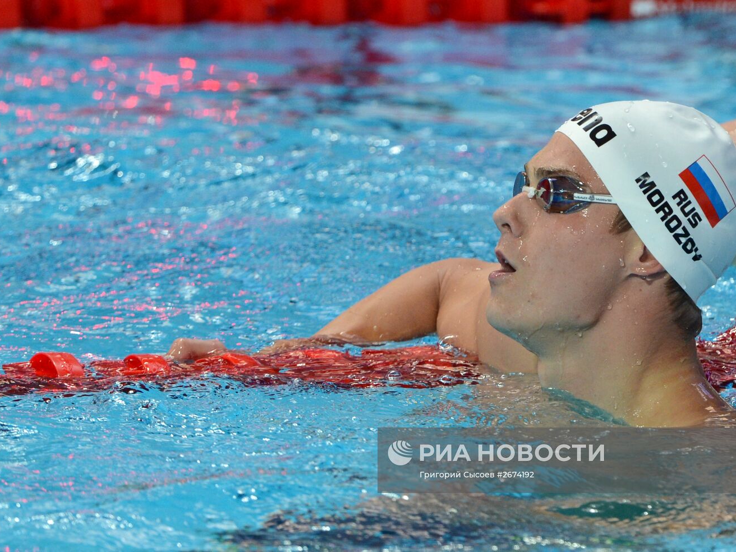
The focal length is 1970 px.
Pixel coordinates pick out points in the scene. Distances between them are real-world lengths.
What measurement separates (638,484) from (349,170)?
7.16 meters

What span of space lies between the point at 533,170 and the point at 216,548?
4.80 ft

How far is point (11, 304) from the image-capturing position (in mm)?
7620

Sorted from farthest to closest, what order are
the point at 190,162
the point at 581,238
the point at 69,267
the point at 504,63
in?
the point at 504,63 > the point at 190,162 > the point at 69,267 > the point at 581,238

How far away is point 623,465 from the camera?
4505mm

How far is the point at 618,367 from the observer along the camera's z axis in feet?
15.9

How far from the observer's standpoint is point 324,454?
469 cm

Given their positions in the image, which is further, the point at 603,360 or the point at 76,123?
the point at 76,123

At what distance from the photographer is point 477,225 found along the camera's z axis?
9.69m

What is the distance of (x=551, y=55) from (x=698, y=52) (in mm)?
1530

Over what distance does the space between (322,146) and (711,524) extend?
8467 mm

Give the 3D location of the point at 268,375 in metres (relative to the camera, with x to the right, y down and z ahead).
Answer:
(-0.28, 0.28, 5.51)

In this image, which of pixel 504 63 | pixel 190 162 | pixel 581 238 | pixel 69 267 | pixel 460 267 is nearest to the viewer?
pixel 581 238

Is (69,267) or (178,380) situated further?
(69,267)

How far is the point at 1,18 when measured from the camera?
20253 mm

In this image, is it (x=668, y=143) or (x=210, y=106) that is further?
(x=210, y=106)

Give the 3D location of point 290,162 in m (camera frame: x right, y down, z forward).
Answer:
(-0.46, -0.67, 11.67)

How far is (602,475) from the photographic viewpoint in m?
4.44

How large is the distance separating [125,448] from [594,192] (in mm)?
1295

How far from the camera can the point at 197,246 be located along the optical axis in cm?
903

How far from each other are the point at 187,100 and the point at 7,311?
25.4 ft

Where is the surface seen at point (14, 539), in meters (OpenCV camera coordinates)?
(-0.72, 0.54, 4.03)

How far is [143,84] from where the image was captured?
16134mm
